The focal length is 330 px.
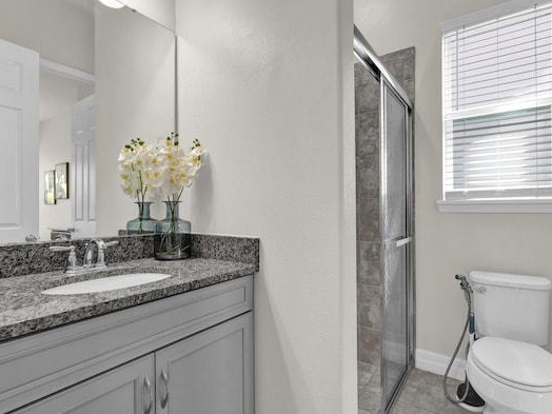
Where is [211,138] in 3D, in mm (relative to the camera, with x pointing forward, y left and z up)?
(1544, 301, 317)

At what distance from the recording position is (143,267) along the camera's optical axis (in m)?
1.38

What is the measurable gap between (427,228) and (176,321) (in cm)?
188

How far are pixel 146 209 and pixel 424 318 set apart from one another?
198 centimetres

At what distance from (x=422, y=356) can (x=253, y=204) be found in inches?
70.8

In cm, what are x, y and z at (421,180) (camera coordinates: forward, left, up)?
(232, -102, 18)

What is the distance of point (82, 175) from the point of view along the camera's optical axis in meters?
1.44

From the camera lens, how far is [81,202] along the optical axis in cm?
142

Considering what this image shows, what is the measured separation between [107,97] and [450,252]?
2219mm

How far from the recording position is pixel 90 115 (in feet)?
4.83

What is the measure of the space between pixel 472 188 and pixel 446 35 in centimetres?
104

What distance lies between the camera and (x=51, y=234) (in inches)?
50.5

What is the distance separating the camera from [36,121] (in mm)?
1248

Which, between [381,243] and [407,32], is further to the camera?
[407,32]

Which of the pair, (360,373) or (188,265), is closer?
(188,265)

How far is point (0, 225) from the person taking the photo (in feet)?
3.79

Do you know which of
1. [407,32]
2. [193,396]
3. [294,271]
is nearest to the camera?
[193,396]

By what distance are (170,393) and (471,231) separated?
6.58 ft

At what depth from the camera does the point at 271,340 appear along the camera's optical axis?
1.35 metres

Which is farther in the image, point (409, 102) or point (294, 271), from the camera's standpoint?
point (409, 102)

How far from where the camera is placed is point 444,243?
2247 mm

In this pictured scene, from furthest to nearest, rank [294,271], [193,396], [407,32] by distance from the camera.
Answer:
[407,32]
[294,271]
[193,396]

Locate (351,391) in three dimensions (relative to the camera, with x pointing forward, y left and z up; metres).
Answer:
(1.25, -0.29, -0.70)
